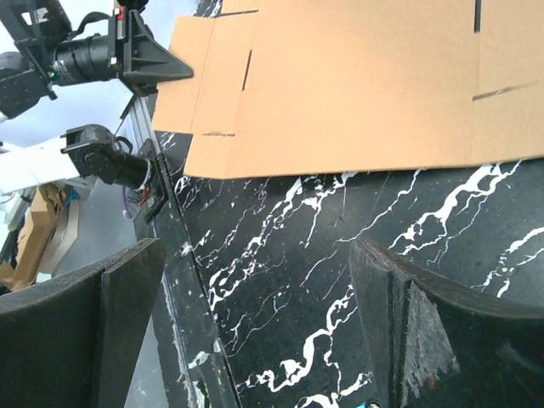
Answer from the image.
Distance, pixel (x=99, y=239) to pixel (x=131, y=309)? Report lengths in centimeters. 72.7 cm
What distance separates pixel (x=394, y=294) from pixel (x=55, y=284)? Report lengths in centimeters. 9.5 cm
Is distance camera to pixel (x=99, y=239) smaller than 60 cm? no
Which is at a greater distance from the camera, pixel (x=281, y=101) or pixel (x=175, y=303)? pixel (x=175, y=303)
